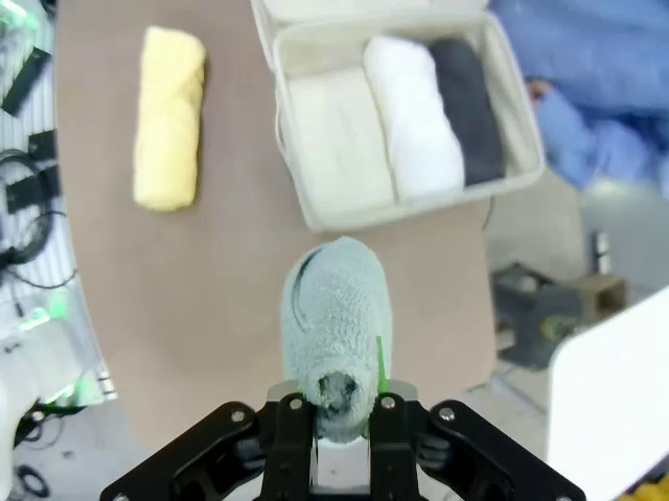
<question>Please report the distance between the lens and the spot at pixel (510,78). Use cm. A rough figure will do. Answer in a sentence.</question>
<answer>From the lens, the spot at pixel (510,78) is about 40 cm away.</answer>
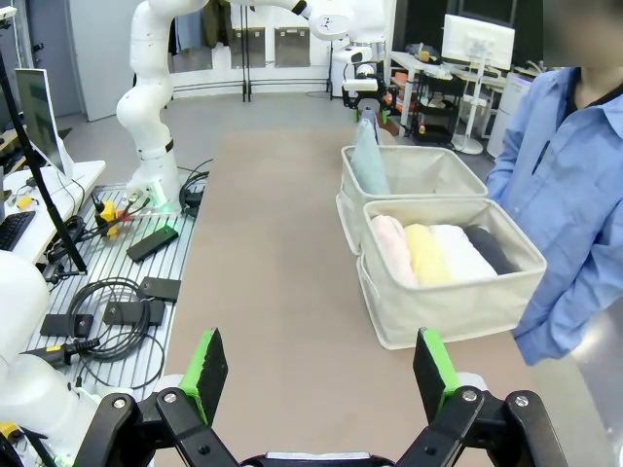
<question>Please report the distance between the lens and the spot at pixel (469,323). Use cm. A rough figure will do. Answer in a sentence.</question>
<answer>From the lens, the spot at pixel (469,323) is about 53 cm away.</answer>
